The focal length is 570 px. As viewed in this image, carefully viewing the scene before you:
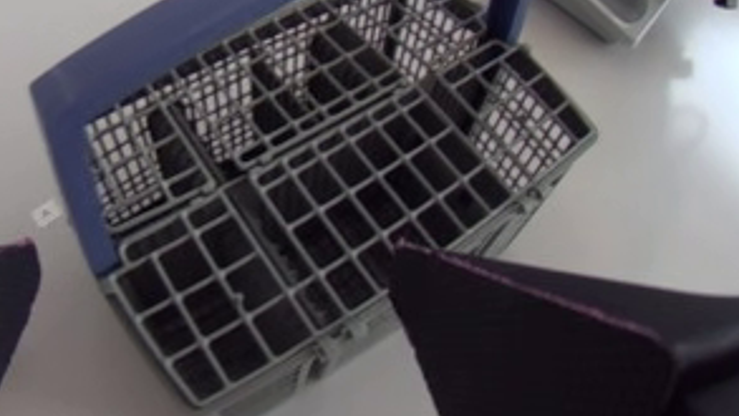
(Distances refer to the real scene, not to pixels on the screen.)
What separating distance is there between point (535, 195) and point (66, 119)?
7.61 inches

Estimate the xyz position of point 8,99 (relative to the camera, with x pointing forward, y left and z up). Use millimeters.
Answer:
(358, 266, 76)

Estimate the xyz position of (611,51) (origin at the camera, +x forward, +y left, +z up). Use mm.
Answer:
(470, -224, 127)

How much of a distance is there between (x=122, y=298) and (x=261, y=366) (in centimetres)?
5.5

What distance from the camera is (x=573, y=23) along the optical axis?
478mm

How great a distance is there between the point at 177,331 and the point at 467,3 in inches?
8.40

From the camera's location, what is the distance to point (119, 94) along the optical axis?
130mm

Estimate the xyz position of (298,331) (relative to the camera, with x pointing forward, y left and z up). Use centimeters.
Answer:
(19.8, 2.3, -4.4)

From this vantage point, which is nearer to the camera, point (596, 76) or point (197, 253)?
point (197, 253)

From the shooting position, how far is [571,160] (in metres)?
0.254

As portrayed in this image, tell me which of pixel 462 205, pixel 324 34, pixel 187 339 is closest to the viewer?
pixel 187 339

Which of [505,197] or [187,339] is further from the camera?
[505,197]

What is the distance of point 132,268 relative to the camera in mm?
194

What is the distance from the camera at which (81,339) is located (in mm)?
290

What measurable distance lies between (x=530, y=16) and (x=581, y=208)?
188 millimetres

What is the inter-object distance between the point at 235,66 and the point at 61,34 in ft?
0.805

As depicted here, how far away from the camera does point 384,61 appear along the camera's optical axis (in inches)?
10.22

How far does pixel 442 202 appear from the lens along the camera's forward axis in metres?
0.229

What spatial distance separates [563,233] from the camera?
373 mm

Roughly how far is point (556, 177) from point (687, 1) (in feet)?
1.443

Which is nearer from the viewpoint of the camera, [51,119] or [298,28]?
[51,119]

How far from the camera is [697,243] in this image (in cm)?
38.6

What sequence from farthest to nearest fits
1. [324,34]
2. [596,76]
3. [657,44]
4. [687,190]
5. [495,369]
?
1. [657,44]
2. [596,76]
3. [687,190]
4. [324,34]
5. [495,369]
